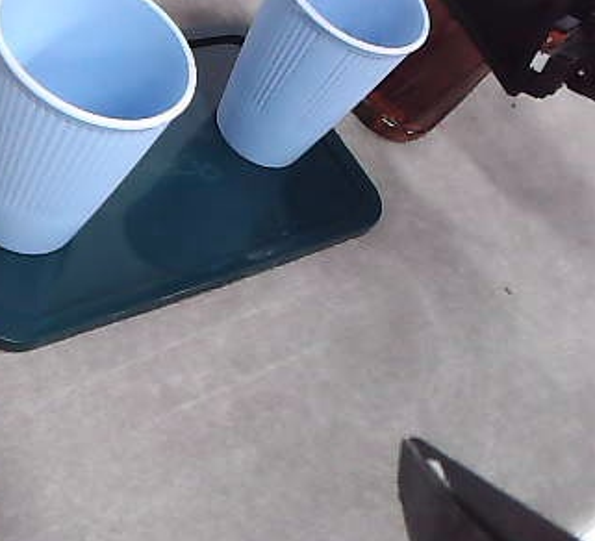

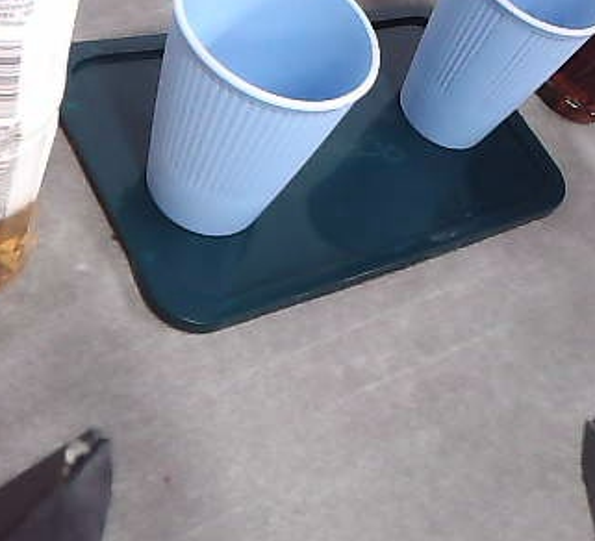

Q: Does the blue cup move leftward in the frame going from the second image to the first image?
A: Yes.
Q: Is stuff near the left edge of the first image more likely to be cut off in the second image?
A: No.
